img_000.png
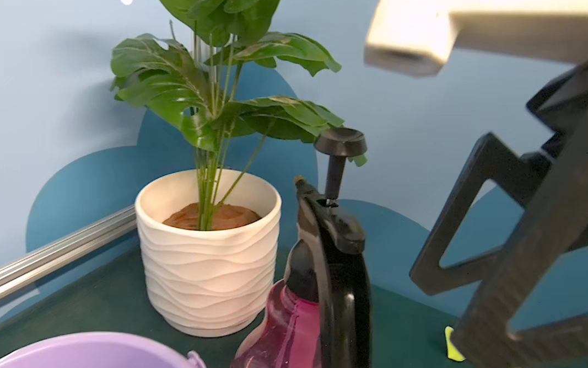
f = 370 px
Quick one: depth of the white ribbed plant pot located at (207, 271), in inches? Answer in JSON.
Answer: {"estimate_in": 16.6}
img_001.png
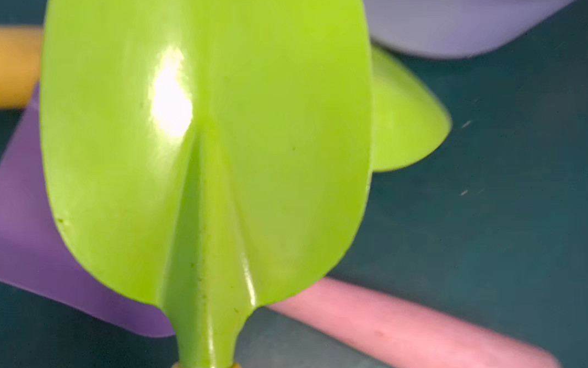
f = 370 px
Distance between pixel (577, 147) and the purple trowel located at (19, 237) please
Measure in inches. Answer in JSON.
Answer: {"estimate_in": 9.7}
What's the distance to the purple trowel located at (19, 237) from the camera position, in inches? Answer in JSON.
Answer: {"estimate_in": 4.3}
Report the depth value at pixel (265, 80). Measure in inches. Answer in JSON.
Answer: {"estimate_in": 3.3}
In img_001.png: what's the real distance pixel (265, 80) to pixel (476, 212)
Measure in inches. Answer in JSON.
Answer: {"estimate_in": 5.3}
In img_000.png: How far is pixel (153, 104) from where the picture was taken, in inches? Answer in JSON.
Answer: {"estimate_in": 15.9}
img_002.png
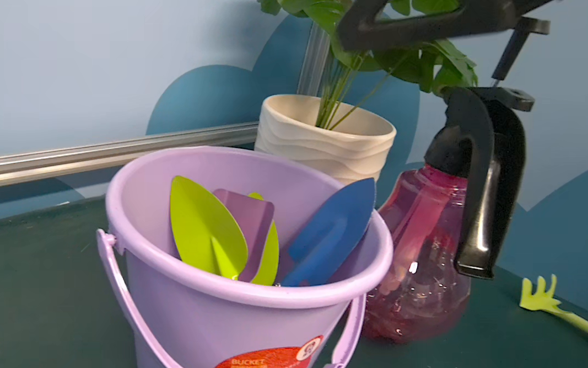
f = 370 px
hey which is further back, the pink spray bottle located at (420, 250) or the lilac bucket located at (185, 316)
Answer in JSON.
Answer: {"estimate": "pink spray bottle"}
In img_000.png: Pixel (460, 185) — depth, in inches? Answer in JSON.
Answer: {"estimate_in": 8.2}
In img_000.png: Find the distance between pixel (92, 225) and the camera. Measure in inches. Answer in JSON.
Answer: {"estimate_in": 21.8}
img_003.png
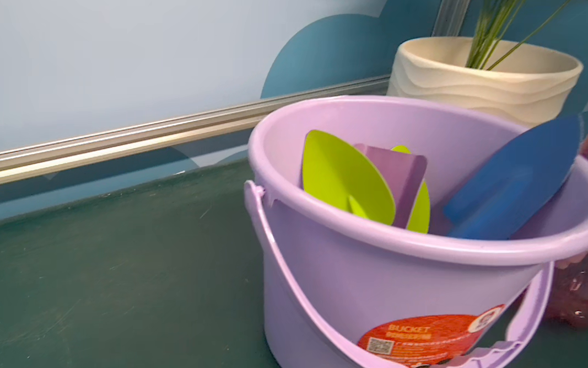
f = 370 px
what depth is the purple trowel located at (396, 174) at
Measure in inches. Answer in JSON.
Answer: {"estimate_in": 13.4}
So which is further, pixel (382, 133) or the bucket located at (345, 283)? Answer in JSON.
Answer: {"estimate": "pixel (382, 133)"}
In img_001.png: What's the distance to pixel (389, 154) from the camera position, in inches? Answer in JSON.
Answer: {"estimate_in": 6.1}
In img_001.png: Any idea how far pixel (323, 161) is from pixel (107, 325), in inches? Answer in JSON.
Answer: {"estimate_in": 3.6}
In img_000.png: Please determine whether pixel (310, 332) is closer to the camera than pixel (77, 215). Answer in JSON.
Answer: {"estimate": true}
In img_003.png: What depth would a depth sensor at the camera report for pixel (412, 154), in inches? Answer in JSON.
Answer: {"estimate_in": 13.3}
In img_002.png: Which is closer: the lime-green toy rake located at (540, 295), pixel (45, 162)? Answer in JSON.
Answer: {"estimate": "pixel (45, 162)"}
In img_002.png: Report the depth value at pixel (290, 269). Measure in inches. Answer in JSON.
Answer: {"estimate_in": 12.8}
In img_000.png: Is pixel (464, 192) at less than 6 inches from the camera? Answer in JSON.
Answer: {"estimate": false}
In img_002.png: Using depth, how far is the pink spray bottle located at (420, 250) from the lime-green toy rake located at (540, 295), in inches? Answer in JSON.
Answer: {"estimate_in": 11.9}
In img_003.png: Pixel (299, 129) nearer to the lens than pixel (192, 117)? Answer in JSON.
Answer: {"estimate": true}
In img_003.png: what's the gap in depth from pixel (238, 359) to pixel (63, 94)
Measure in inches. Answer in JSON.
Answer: {"estimate_in": 5.4}
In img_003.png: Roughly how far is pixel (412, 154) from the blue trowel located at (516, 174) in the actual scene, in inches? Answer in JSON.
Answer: {"estimate_in": 2.8}
